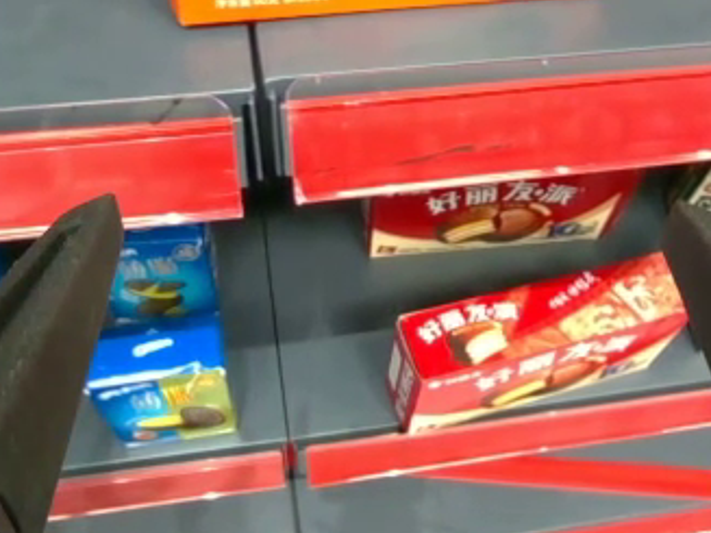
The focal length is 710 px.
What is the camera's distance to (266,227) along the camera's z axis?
0.721m

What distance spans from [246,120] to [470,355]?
322mm

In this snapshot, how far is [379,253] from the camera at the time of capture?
705 millimetres

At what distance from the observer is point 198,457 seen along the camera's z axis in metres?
0.603

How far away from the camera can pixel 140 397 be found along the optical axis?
0.527 meters

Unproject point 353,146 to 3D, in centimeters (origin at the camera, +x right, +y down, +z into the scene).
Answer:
(-0.2, -5.0, 29.0)

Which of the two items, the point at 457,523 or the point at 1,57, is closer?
the point at 1,57

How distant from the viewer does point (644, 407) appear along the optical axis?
64.6cm

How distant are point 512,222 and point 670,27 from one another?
0.402m

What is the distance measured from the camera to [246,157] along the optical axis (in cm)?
29.8

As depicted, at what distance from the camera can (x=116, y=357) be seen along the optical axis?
0.511 metres

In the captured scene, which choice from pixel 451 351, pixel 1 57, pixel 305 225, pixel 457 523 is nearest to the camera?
pixel 1 57

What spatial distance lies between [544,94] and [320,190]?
0.328 feet

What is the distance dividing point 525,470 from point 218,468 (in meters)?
0.504

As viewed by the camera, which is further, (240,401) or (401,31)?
(240,401)

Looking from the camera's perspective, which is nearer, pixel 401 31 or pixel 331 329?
pixel 401 31

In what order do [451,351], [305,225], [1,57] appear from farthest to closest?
[305,225] > [451,351] > [1,57]

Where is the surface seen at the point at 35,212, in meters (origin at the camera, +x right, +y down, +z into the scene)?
(-0.130, -0.022, 0.282)

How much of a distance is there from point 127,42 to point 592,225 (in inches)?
21.77

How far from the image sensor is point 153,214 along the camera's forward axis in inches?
11.49

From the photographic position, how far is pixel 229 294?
2.241 feet

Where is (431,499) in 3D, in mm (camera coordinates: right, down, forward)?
(99, 308, 951)

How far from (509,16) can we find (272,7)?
0.333ft
